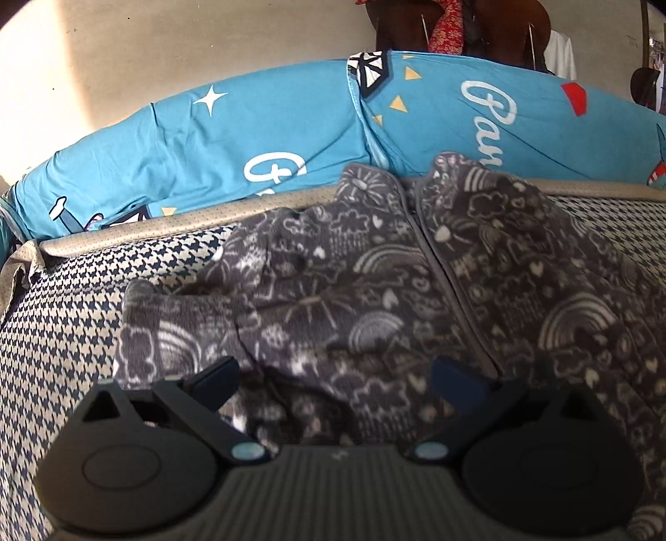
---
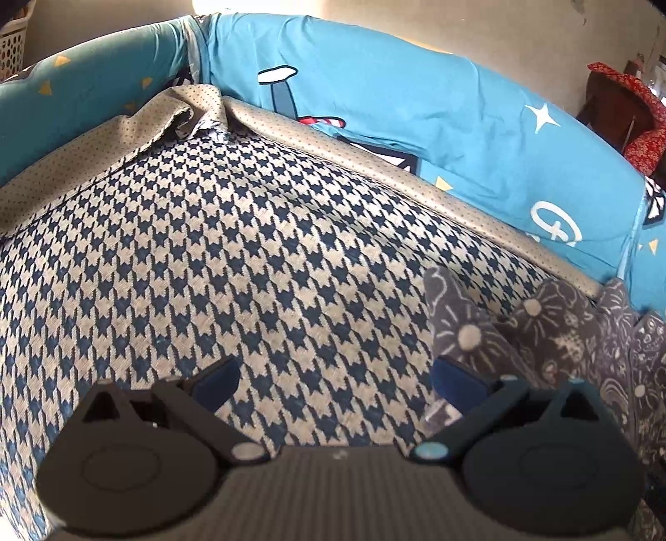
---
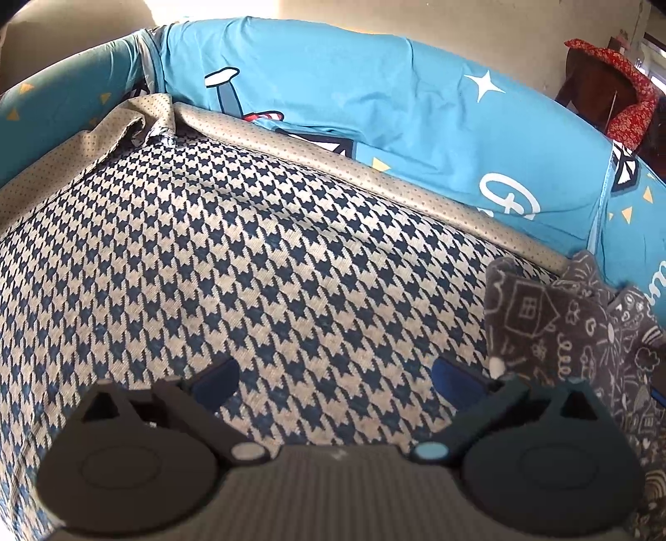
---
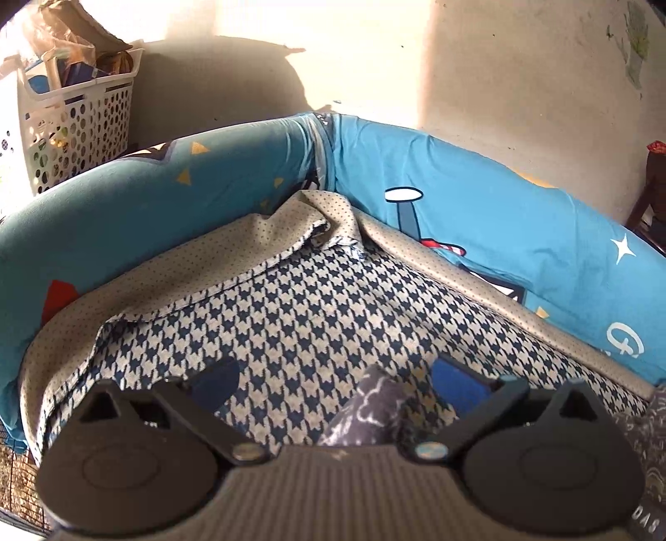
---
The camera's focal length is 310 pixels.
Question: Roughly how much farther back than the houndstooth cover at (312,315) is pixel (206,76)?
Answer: 5.8 inches

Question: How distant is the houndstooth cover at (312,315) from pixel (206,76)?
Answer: 21.3 inches

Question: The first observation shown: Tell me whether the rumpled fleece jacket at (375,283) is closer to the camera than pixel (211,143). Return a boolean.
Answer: true

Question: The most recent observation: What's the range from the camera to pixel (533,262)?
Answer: 14.1 inches

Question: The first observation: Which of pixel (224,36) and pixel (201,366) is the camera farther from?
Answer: pixel (224,36)

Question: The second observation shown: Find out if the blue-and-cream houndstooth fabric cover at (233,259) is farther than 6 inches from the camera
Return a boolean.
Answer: true

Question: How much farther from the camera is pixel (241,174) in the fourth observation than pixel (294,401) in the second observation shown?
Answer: 7.4 inches

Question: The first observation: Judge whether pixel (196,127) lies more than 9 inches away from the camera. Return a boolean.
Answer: true

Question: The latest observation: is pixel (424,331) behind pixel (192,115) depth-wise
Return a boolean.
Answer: false

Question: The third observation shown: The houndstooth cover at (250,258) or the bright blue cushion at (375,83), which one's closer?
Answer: the houndstooth cover

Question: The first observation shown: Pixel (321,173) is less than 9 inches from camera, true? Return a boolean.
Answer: false

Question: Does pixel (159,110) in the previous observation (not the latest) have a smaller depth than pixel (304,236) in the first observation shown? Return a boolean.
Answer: false

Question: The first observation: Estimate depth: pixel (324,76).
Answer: 12.2 inches

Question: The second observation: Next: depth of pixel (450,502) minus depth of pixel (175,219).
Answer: -7.9 inches

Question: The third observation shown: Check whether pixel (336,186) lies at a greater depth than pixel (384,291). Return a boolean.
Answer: true

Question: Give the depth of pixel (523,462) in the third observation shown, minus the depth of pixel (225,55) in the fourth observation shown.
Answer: -16.4 inches

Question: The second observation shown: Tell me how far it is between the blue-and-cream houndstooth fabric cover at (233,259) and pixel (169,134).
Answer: 9.3 inches

